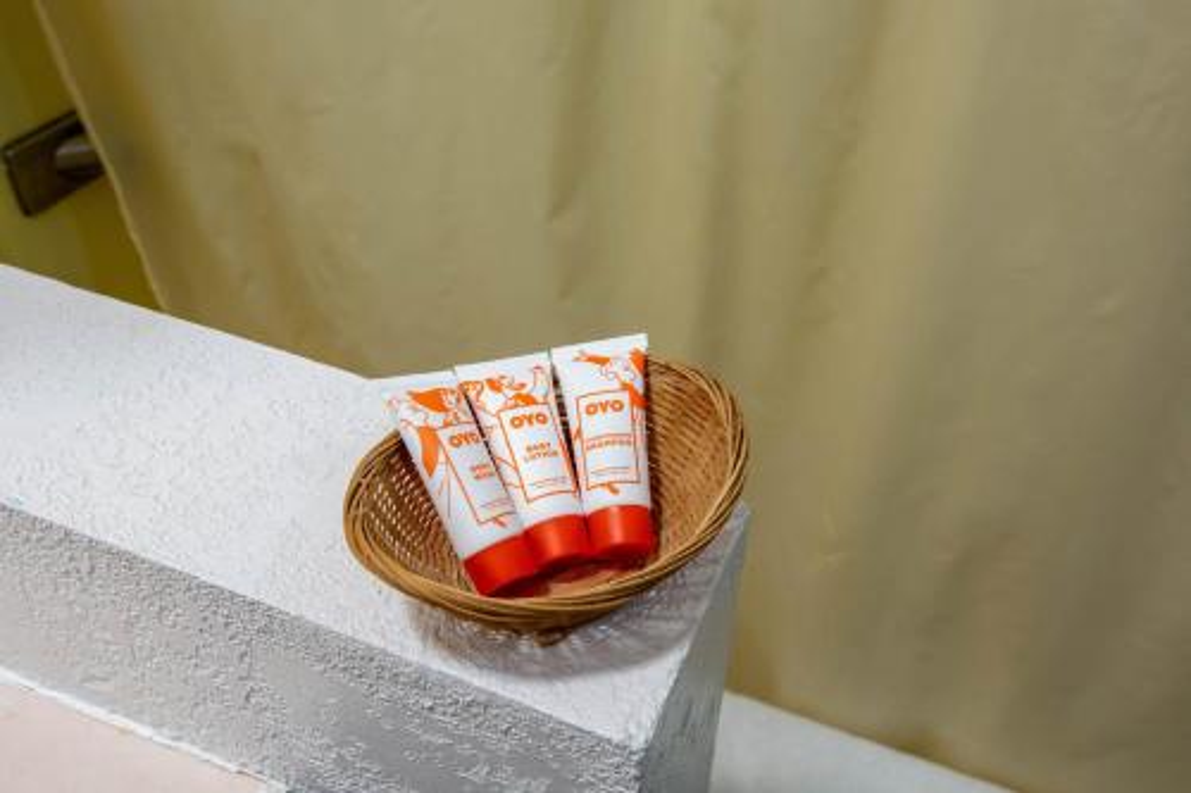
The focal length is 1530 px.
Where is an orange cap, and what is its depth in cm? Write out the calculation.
Position in the image: (501, 565)
Edges: (468, 575), (532, 556)
Apparent size = √((532 − 468)² + (575 − 556)²) = 67 px
Physical size ≈ 3.4 cm
Depth = focal length × physical size ÷ apparent size = 1530 × 3.4 ÷ 67 = 77.6 cm
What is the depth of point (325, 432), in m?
0.879
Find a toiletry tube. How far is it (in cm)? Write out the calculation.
Position in the image: (610, 441)
Edges: (599, 341), (625, 558)
Apparent size = √((625 − 599)² + (558 − 341)²) = 219 px
Physical size ≈ 11.4 cm
Depth = focal length × physical size ÷ apparent size = 1530 × 11.4 ÷ 219 = 79.6 cm
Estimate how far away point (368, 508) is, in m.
0.772
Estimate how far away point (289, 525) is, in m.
0.825
